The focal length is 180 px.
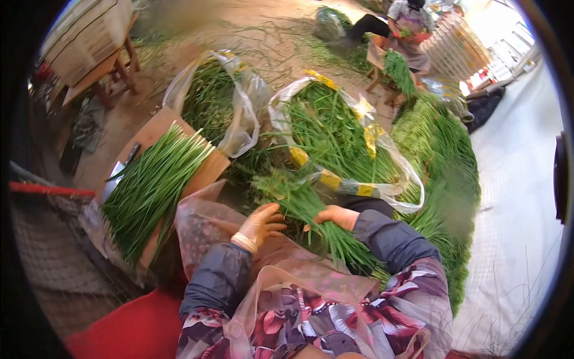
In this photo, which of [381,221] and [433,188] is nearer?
[381,221]

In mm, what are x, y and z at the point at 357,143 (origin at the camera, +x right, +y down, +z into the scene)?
(255, -133, 645)

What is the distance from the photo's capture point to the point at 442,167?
30.84 inches

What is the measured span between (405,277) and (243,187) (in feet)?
2.20

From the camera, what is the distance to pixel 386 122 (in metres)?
1.22

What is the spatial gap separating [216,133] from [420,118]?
109.4 centimetres

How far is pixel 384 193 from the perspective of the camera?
1.796 feet

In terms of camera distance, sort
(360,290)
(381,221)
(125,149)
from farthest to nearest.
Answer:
(125,149), (381,221), (360,290)

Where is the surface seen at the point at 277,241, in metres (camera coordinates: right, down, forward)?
(-0.032, 0.168, 0.468)

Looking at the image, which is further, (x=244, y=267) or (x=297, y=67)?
(x=297, y=67)

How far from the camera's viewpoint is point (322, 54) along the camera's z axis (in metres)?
1.23

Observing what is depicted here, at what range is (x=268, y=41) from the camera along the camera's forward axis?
1.13m

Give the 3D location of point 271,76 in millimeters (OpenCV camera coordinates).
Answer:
(-108, -639, 1019)

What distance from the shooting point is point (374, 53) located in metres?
0.99

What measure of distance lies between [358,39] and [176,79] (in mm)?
1564

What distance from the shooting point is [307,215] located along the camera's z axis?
427mm

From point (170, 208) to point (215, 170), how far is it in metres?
0.19

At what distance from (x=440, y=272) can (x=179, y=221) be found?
0.55 m

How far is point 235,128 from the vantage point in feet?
2.45

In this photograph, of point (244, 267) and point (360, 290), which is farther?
point (244, 267)

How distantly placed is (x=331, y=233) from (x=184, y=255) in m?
0.34

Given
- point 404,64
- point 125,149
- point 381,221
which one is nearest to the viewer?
point 381,221

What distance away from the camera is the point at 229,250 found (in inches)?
13.26
